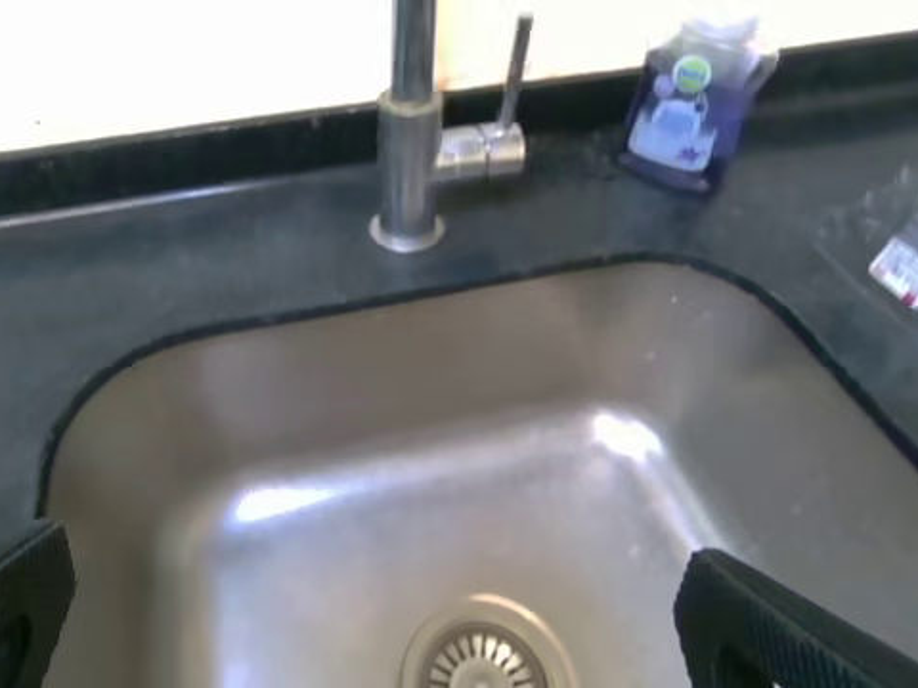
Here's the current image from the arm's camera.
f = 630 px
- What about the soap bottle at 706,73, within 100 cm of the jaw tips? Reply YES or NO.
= YES
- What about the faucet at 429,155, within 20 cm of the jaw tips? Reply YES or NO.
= NO
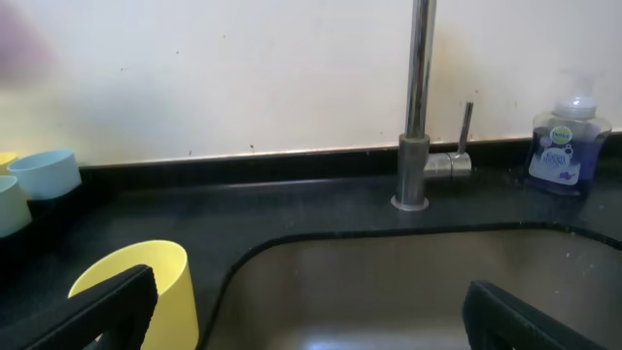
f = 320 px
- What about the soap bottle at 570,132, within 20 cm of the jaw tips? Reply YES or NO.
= NO
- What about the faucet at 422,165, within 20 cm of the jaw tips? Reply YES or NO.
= NO
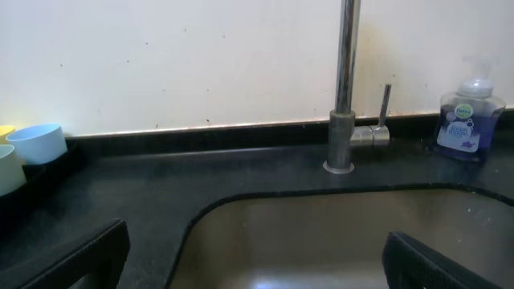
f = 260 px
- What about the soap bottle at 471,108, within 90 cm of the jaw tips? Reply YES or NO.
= YES
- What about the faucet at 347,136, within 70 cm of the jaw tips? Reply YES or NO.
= YES
